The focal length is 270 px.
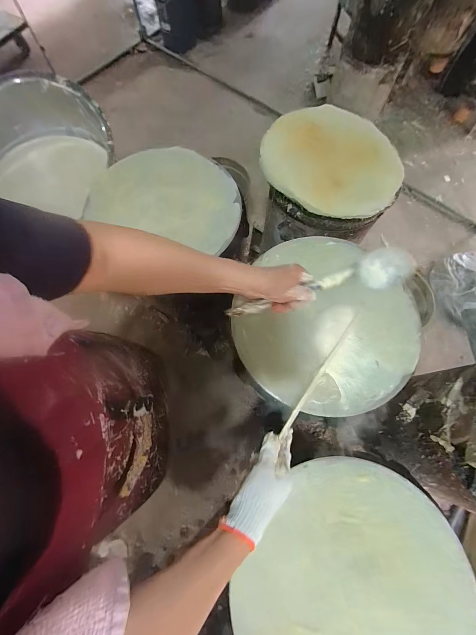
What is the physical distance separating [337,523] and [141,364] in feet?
1.644

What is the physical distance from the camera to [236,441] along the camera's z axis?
4.291 ft

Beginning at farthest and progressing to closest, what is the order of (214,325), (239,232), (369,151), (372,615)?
1. (214,325)
2. (369,151)
3. (239,232)
4. (372,615)

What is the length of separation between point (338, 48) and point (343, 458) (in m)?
2.703

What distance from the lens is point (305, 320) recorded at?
0.563 meters

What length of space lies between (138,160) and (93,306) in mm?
916

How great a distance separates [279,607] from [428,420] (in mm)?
531

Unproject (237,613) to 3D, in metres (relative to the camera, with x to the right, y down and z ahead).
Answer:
(-0.001, 0.472, 0.435)

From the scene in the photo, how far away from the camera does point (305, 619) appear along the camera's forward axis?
0.437 metres

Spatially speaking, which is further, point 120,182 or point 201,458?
point 201,458

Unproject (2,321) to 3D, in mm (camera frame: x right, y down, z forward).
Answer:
(-144, 3, 167)

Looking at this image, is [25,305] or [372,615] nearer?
[25,305]

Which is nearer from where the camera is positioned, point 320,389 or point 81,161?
point 320,389

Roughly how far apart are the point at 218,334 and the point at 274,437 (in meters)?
0.965

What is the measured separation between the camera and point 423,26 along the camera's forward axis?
164.4 centimetres

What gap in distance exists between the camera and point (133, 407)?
46.1 centimetres

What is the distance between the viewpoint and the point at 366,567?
456 mm

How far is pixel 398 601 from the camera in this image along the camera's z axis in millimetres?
439

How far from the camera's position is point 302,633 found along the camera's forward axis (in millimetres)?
433

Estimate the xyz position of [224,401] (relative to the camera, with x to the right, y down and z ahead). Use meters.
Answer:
(-0.070, 0.424, 1.373)

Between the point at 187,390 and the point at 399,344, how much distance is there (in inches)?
42.18

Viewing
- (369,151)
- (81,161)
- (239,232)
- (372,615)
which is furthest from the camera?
(81,161)

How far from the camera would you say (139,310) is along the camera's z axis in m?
1.428
